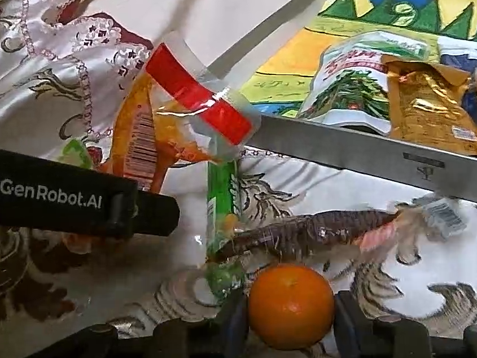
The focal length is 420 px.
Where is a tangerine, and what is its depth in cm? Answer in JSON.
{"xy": [290, 299], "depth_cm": 12.4}
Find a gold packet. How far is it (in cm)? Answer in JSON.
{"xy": [425, 92], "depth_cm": 25.3}
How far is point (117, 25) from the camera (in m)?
0.367
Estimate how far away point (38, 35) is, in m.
0.380
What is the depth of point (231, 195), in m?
0.233
